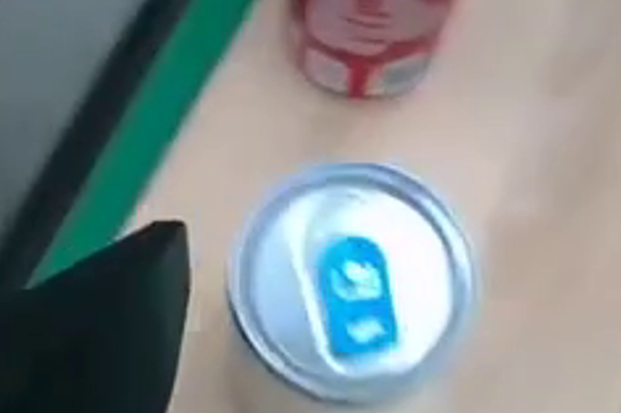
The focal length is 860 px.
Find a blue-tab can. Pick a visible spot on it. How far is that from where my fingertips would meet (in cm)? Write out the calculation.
Where the fingertips would meet: pixel (441, 263), depth ≈ 10.9 cm
Blue-tab can: pixel (351, 259), depth ≈ 18.3 cm
Ahead = object depth − fingertip depth = 18.3 − 10.9 = 7.4 cm
Right of the fingertips ≈ -1.2 cm
Down from the fingertips ≈ 1.2 cm
Distance = √(ahead² + right² + down²) = √(7.4² + (-1.2)² + 1.2²) = 7.6 cm
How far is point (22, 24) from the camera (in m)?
1.238
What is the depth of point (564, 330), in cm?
31.2
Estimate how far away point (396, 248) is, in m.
0.187
